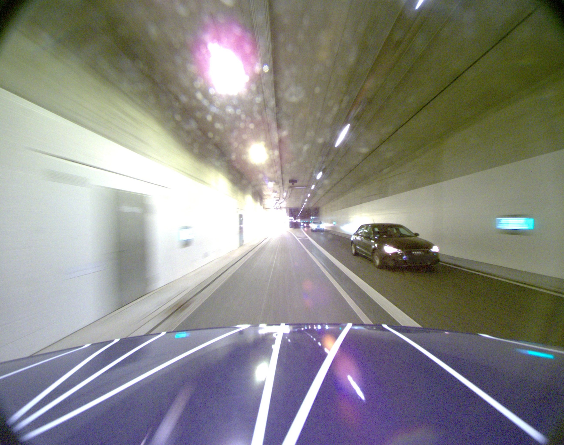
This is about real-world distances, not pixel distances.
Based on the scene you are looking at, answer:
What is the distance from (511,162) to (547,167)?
86 centimetres

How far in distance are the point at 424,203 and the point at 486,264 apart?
3760 mm

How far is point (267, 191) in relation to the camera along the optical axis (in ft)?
69.5

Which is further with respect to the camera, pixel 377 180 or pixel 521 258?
pixel 377 180

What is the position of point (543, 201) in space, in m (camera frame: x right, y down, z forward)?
(6.44, -0.57, 4.91)

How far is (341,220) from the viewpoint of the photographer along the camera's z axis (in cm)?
2572

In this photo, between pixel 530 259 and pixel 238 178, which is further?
pixel 238 178

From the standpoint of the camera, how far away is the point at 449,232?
25.6 ft

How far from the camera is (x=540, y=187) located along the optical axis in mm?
4961

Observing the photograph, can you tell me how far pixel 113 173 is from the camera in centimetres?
354

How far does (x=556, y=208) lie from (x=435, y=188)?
410 centimetres

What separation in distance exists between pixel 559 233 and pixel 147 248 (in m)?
9.44

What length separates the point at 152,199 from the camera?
4.61m

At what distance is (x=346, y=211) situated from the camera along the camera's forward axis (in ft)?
76.6

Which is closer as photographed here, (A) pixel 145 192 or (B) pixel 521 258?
(A) pixel 145 192

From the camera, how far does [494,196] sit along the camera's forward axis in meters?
6.06

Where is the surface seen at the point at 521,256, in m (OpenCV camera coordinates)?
(6.46, 0.86, 5.37)

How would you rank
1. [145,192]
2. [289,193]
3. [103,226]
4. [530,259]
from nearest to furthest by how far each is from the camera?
[103,226], [145,192], [530,259], [289,193]

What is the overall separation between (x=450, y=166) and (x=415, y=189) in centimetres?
232

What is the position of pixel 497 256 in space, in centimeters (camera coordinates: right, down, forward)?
(649, 96, 601)

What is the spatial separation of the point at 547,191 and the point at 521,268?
205 centimetres

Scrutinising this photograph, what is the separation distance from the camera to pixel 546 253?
484cm

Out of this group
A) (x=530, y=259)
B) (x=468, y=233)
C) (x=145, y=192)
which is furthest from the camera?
(x=468, y=233)
